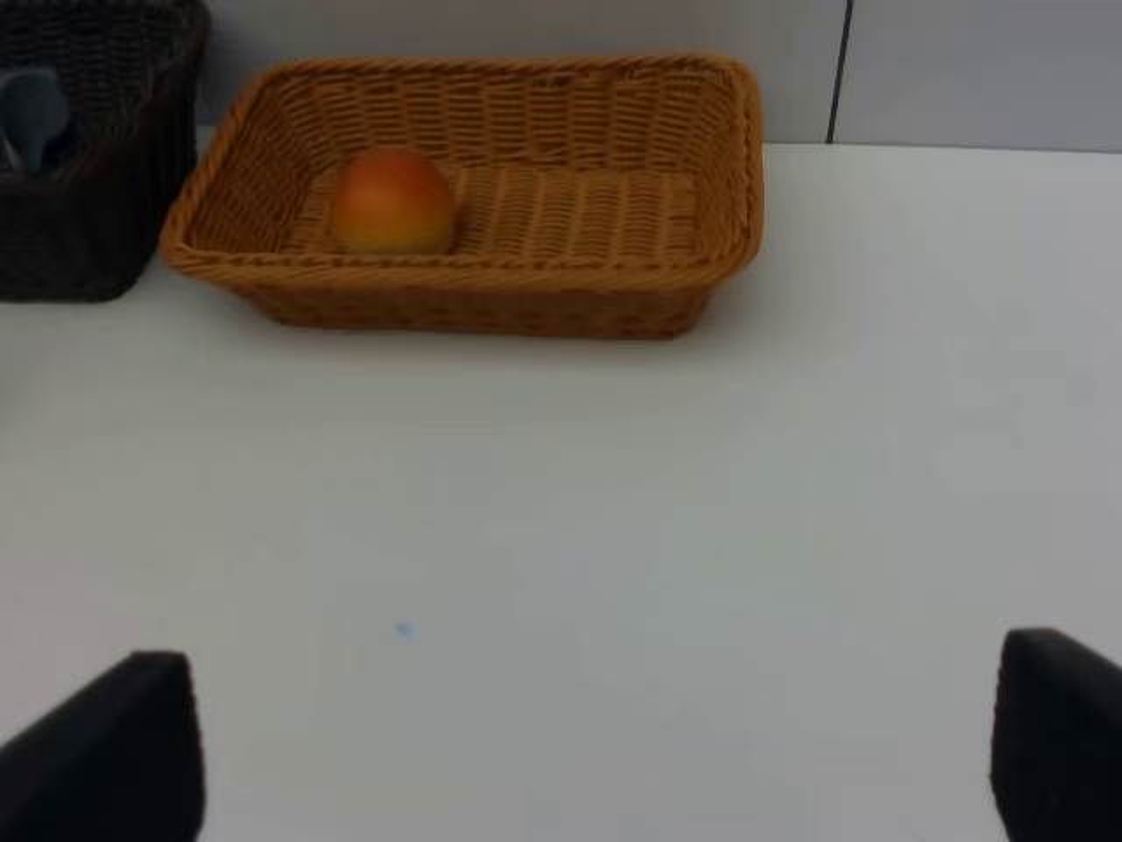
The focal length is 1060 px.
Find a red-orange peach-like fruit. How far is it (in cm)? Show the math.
Position in the image: (397, 202)
Opposite edges: (333, 198), (459, 204)
Apparent size = √((459 − 333)² + (204 − 198)²) = 126 px
Physical size ≈ 7.1 cm
Depth = focal length × physical size ÷ apparent size = 1060 × 7.1 ÷ 126 = 59.7 cm
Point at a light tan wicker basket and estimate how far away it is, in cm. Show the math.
Position in the image: (474, 304)
Opposite edges: (179, 197), (763, 197)
Apparent size = 763 − 179 = 584 px
Physical size ≈ 30.1 cm
Depth = focal length × physical size ÷ apparent size = 1060 × 30.1 ÷ 584 = 54.6 cm
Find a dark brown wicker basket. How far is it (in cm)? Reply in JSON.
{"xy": [88, 211], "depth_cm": 54.9}
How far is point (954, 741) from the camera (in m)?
0.404
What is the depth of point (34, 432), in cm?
53.6
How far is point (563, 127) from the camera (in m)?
0.651
